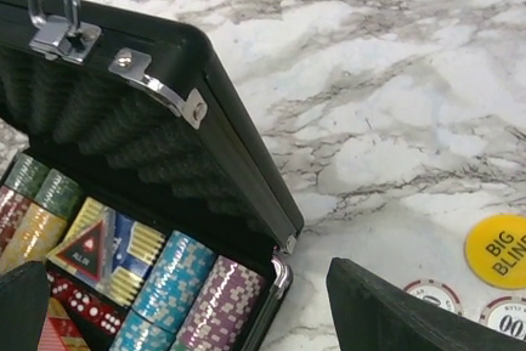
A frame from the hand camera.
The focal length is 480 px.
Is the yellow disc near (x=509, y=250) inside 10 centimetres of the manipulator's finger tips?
nope

